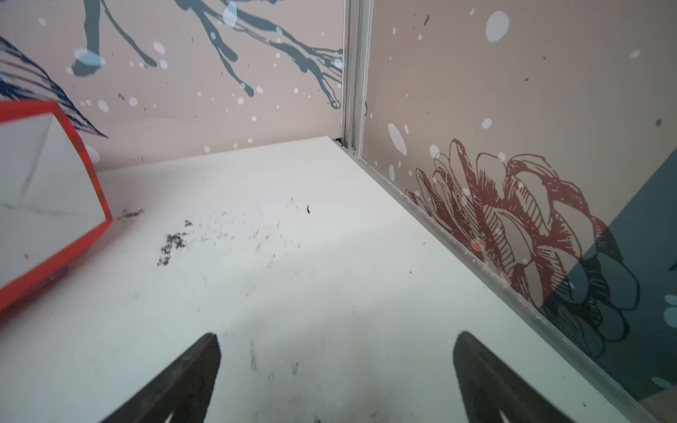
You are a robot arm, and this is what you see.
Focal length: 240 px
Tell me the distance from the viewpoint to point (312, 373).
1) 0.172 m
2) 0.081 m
1
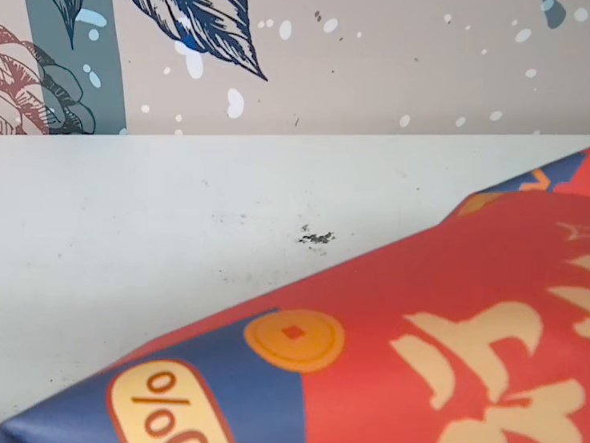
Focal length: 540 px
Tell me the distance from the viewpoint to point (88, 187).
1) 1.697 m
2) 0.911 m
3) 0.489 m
3
